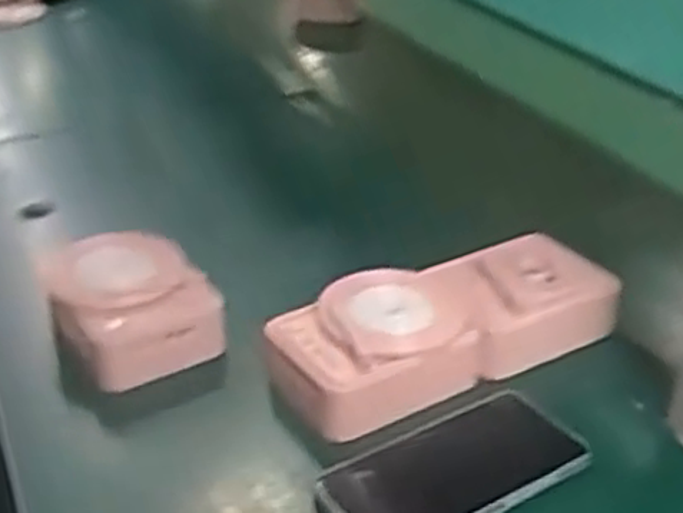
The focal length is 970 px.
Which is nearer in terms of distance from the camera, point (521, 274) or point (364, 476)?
point (364, 476)

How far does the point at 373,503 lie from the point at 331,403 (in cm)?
6.7

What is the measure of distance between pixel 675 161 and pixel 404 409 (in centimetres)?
82.8

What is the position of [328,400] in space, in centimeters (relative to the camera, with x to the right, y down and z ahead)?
(-0.8, 9.0, 60.8)

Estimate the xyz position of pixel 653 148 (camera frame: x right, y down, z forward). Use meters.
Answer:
(0.418, -0.145, 1.312)

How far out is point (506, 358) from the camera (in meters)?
0.670

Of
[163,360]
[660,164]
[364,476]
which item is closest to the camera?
[364,476]

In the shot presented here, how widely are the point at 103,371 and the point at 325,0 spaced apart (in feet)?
3.295

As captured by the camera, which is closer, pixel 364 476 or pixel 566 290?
pixel 364 476

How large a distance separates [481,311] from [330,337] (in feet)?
0.368

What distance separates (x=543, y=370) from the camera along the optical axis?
0.709m

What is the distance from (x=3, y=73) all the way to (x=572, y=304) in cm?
117.4

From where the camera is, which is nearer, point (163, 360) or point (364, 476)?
point (364, 476)

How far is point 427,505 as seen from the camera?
574mm

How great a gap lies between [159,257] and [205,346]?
80 millimetres

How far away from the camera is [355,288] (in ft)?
2.275

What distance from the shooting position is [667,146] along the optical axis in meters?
1.304

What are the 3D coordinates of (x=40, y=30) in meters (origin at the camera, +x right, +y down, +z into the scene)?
(-0.464, -0.348, 1.477)

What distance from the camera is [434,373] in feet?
2.113

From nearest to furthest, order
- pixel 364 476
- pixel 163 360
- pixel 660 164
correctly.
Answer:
pixel 364 476, pixel 163 360, pixel 660 164

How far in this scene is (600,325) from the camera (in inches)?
28.24

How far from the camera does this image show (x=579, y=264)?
0.718 m

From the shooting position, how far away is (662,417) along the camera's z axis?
2.090 ft
